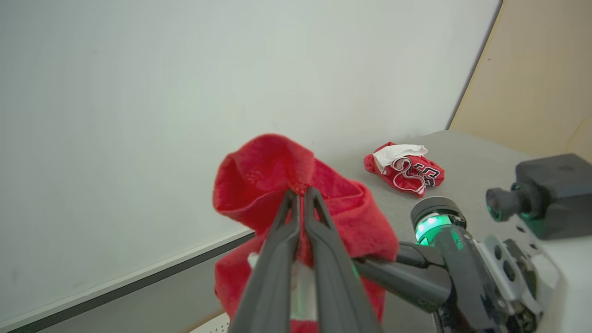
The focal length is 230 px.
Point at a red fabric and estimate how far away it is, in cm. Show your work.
Position in the image: (418, 174)
Endpoints: (397, 189), (408, 156)
Size in the image = sqrt((408 - 397)^2 + (189 - 156)^2) = 35 px
True size ≈ 8.9 cm
Depth = focal length * true size / size in the image = 230 * 8.9 / 35 = 58.5 cm
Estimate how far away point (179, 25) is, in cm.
42.8
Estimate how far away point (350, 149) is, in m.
0.987
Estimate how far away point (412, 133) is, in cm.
130.1
